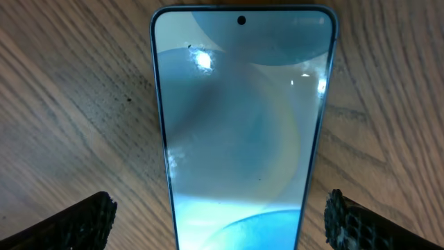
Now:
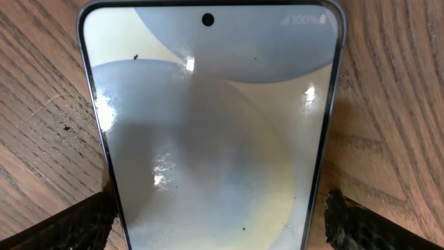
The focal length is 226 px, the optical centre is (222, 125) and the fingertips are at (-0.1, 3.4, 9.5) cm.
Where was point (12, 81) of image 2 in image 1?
[94, 64]
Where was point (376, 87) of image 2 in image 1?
[361, 71]
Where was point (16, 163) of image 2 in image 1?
[89, 127]
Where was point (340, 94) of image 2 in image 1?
[334, 76]
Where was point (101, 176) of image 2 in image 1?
[151, 137]
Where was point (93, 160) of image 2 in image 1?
[146, 125]
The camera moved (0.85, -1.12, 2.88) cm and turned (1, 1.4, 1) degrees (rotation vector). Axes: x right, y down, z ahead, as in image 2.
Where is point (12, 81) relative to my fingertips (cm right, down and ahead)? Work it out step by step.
Same point in image 1: (94, 64)
Lens distortion: small
With the camera's turn undone = (94, 64) rotated by (-1, -1.4, -1) degrees = (86, 70)
Disparity in x = 86 - 12 = 74 px
Pixels from centre = 86 - 222 = -136 px
Depth = (focal length × move right - pixels from centre × move ahead) / disparity = (226 × 0.85 - (-136) × 2.88) / 74 = (192.1 - (-391.68)) / 74 = 583.78 / 74 = 7.9 cm
Right of the camera = (x - centre x) × depth / focal length = (12 - 222) × 7.9 / 226 = -7.3 cm
Down from the camera = (y - centre y) × depth / focal length = (81 - 125) × 7.9 / 226 = -1.5 cm
Offset = (right, down, depth) - fingertips = (-7.3, -1.5, 7.9) - (-0.1, 3.4, 9.5) = (-7.2, -4.9, -1.6) cm
Between the fingers? no
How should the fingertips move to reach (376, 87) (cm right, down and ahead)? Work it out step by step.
Same point in image 1: (361, 71)
Lens distortion: small
With the camera's turn undone = (361, 71) rotated by (-1, -1.4, -1) degrees = (352, 74)
Disparity in x = 352 - 376 = -24 px
Pixels from centre = 352 - 222 = 130 px
Depth = (focal length × move right - pixels from centre × move ahead) / disparity = (226 × 0.85 - 130 × 2.88) / (-24) = (192.1 - 374.4) / (-24) = -182.3 / (-24) = 7.6 cm
Right of the camera = (x - centre x) × depth / focal length = (376 - 222) × 7.6 / 226 = 5.2 cm
Down from the camera = (y - centre y) × depth / focal length = (87 - 125) × 7.6 / 226 = -1.3 cm
Offset = (right, down, depth) - fingertips = (5.2, -1.3, 7.6) - (-0.1, 3.4, 9.5) = (5.3, -4.7, -1.9) cm
Between the fingers? no
